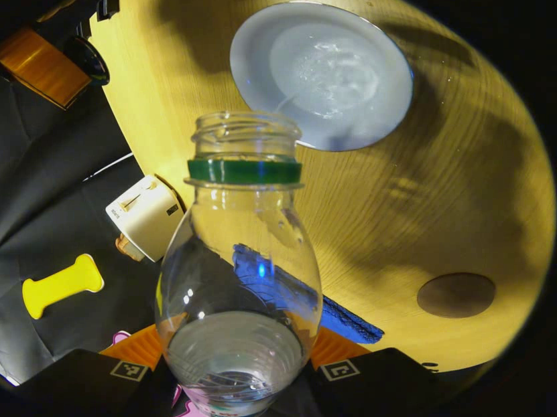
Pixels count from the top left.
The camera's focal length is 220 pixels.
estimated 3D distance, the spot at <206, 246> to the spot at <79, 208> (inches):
31.2
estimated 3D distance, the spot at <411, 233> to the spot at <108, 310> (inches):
23.9
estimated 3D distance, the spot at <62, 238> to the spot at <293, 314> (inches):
32.8
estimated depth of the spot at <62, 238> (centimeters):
45.7
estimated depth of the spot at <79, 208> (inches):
20.3
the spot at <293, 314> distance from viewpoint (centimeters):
7.5
